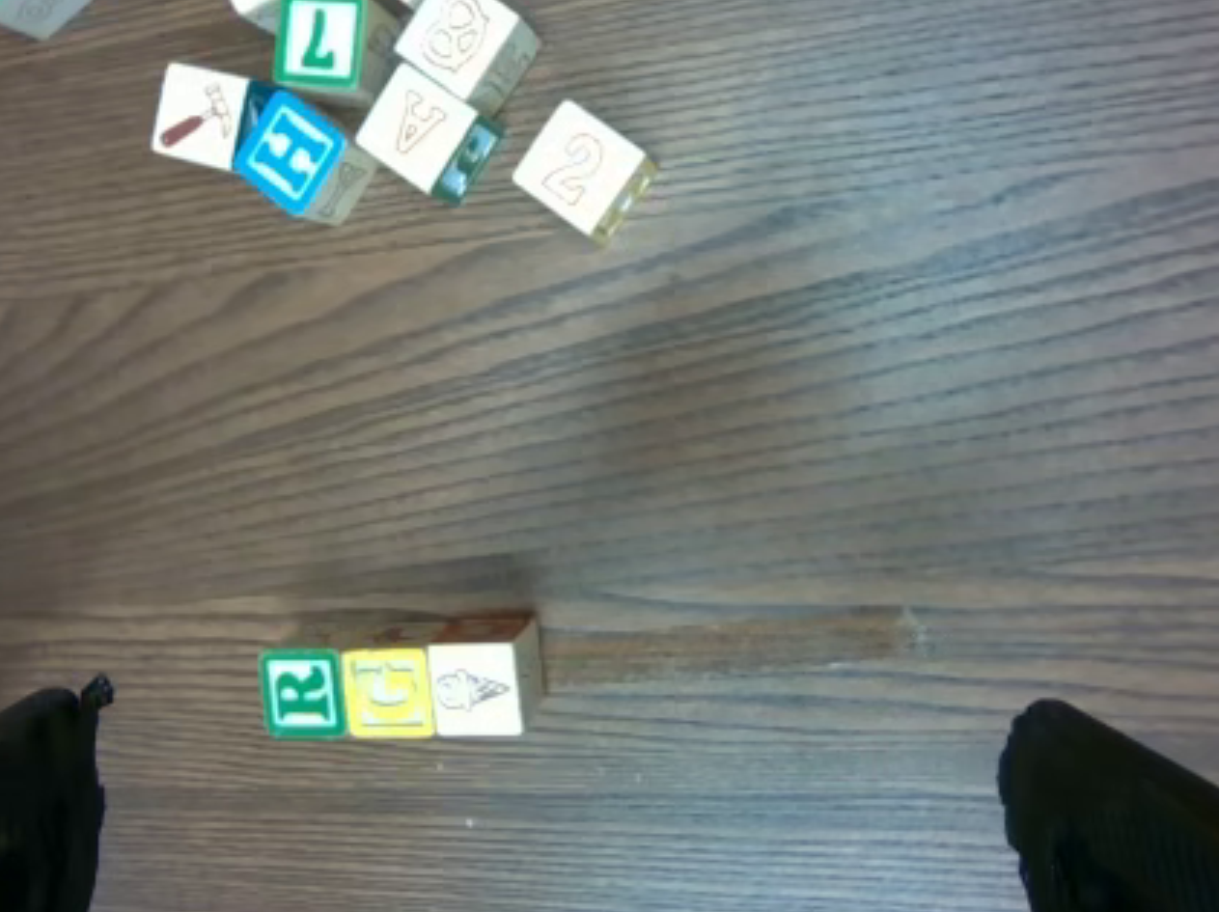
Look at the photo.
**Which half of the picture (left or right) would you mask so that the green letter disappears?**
left

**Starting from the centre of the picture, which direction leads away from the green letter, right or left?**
right

